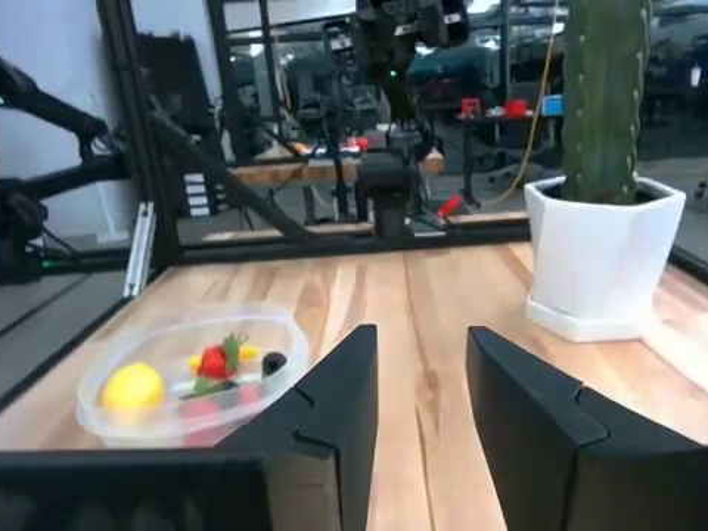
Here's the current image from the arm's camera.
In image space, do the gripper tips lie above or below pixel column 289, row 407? above
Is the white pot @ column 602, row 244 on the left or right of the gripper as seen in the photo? right
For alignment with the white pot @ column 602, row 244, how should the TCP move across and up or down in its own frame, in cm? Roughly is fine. right by 18 cm, down by 8 cm
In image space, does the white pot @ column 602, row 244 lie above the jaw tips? yes
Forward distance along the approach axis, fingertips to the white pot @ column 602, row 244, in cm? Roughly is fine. approx. 31 cm
